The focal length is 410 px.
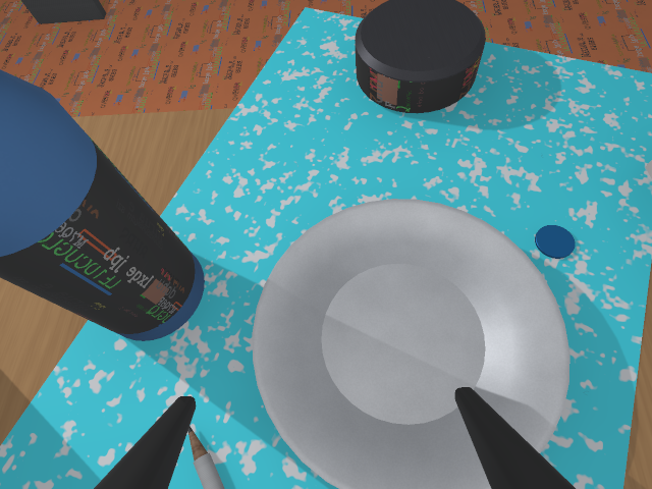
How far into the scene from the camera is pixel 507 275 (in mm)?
209

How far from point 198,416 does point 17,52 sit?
6.155ft

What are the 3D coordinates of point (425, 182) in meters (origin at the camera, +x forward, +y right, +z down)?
(0.257, 0.062, -0.038)

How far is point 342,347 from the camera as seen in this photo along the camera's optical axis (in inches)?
8.33

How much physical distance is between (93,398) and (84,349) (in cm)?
2.9

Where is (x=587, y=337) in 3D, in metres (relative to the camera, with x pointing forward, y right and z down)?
(0.206, 0.131, 0.047)

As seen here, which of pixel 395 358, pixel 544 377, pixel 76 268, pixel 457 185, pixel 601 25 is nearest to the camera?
pixel 76 268

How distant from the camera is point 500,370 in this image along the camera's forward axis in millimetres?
196

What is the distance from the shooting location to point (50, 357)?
22.9cm

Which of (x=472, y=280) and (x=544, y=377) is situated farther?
(x=472, y=280)

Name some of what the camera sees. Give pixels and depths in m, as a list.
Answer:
- plate [405, 344]: 0.209 m
- bottle [85, 225]: 0.144 m
- can [418, 54]: 0.260 m
- coin [554, 241]: 0.229 m

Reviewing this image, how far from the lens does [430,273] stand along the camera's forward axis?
0.23 metres

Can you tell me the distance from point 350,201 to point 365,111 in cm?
7.5

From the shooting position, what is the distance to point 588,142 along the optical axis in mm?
259

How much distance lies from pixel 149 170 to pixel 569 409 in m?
0.28

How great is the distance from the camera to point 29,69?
1470 millimetres

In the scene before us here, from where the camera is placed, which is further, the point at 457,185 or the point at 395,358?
the point at 457,185

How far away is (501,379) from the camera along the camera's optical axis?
0.633 ft
